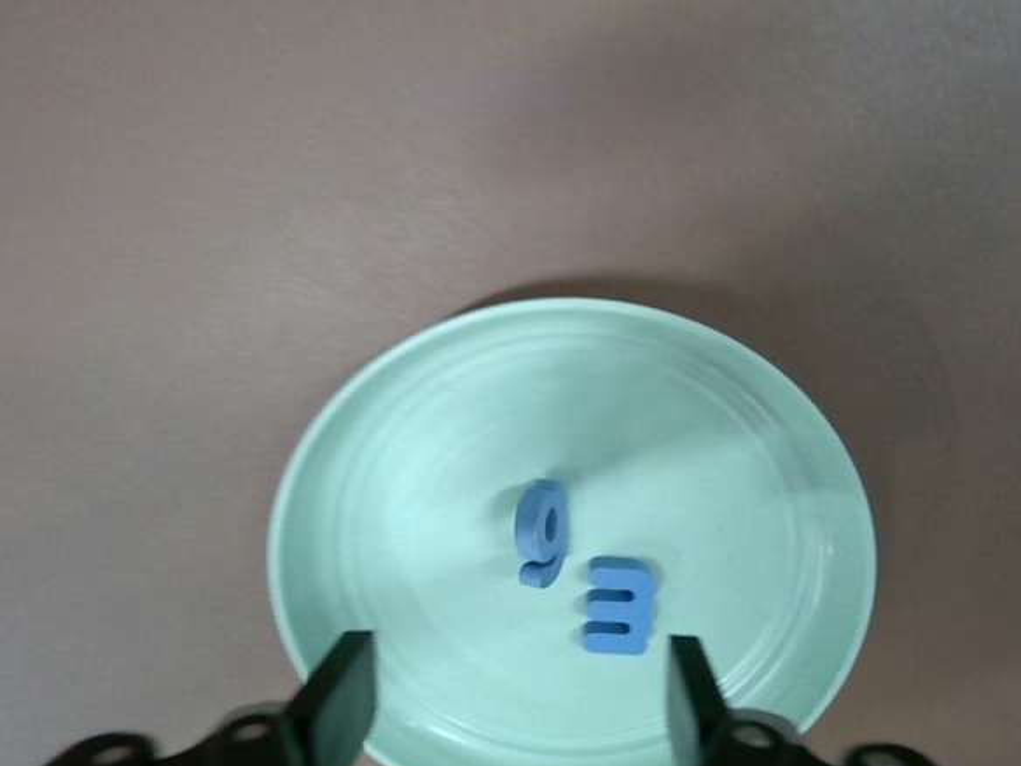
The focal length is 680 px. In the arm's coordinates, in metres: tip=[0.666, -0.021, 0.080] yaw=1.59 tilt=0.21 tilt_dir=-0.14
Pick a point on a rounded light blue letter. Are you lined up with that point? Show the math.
Rounded light blue letter: at (542, 532)
Spot straight below the gripper: (539, 562)
Gap right in the picture ≈ 0.001 m
Gap up in the picture ≈ 0.009 m
Picture right, in the arm's axes = (cos(yaw), sin(yaw)) = (cos(1.59), sin(1.59)) = (-0.019, 1.000)
Picture up, in the arm's axes = (-sin(yaw), cos(yaw)) = (-1.000, -0.019)
Move = gap right × picture right + gap up × picture up = 0.001 × (-0.019, 1.000) + 0.009 × (-1.000, -0.019) = (-0.009, 0.001) m
Target = tip + move = (0.666, -0.021) + (-0.009, 0.001) = (0.657, -0.020) m
Length of the move = √((-0.009)² + 0.001²) = 0.009 m
Lined up (within 0.02 m)? 0.009 < 0.02, so yes
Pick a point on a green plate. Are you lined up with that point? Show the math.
Green plate: at (385, 506)
Spot straight below the gripper: (539, 562)
Gap right in the picture ≈ -0.056 m
Gap up in the picture ≈ 0.012 m
Picture right, in the arm's axes = (cos(yaw), sin(yaw)) = (cos(1.59), sin(1.59)) = (-0.019, 1.000)
Picture up, in the arm's axes = (-sin(yaw), cos(yaw)) = (-1.000, -0.019)
Move = gap right × picture right + gap up × picture up = -0.056 × (-0.019, 1.000) + 0.012 × (-1.000, -0.019) = (-0.011, -0.056) m
Target = tip + move = (0.666, -0.021) + (-0.011, -0.056) = (0.655, -0.077) m
Length of the move = √((-0.011)² + (-0.056)²) = 0.057 m
Lined up (within 0.02 m)? 0.057 ≥ 0.02, so no
